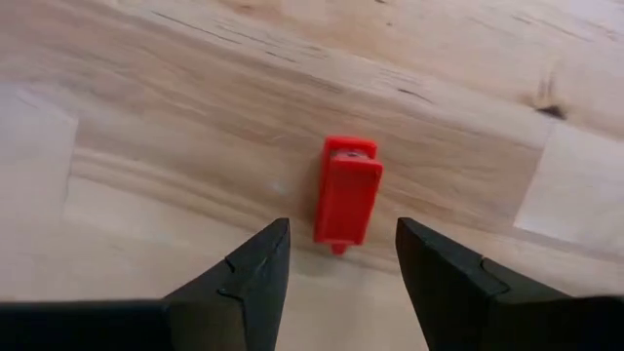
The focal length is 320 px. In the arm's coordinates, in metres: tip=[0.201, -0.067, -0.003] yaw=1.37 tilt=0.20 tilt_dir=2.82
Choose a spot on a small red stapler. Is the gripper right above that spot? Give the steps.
Small red stapler: at (346, 190)
Spot straight below the gripper: (347, 221)
Offset right in the image: about 0.000 m
Offset up in the image: about 0.012 m
Image right, in the arm's axes = (cos(yaw), sin(yaw)) = (cos(1.37), sin(1.37)) = (0.199, 0.980)
Image up, in the arm's axes = (-sin(yaw), cos(yaw)) = (-0.980, 0.199)
Move = offset right * image right + offset up * image up = 0.000 * (0.199, 0.980) + 0.012 * (-0.980, 0.199) = (-0.012, 0.002) m
New position = tip + move = (0.201, -0.067) + (-0.012, 0.002) = (0.189, -0.065) m
Length of the move = sqrt((-0.012)^2 + 0.002^2) = 0.012 m
Lined up (within 0.02 m)? 0.012 < 0.02, so yes
